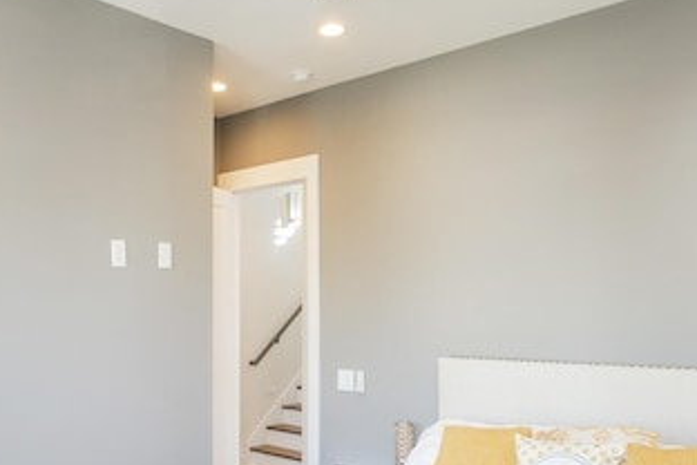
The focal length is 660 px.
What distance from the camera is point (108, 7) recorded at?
2857 millimetres

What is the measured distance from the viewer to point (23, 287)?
2418mm

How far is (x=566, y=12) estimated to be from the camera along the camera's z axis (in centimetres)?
328

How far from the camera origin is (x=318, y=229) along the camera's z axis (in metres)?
3.97

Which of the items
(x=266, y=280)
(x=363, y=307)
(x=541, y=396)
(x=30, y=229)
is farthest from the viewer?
(x=266, y=280)

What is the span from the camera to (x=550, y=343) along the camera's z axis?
323 cm

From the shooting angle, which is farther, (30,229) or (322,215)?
(322,215)

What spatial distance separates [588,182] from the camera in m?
3.23

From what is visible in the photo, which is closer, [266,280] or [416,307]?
[416,307]

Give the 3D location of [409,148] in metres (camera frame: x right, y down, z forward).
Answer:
(0.30, -0.43, 3.72)

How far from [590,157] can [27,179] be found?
2.43 meters

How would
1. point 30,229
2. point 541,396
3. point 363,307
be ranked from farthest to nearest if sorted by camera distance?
point 363,307 → point 541,396 → point 30,229

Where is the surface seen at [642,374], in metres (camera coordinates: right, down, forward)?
(1.18, 0.60, 2.95)

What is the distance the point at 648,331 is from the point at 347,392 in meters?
1.54

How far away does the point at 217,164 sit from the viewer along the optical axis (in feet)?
14.9

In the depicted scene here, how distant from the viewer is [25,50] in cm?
253

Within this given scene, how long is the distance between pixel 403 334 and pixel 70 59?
213 centimetres

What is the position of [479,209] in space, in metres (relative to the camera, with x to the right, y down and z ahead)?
(0.62, -0.10, 3.49)

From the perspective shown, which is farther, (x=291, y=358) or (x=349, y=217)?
(x=291, y=358)

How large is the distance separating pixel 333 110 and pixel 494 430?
207 cm

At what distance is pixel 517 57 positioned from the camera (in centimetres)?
346

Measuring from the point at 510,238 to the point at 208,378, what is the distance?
1615 mm

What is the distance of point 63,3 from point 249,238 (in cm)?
381
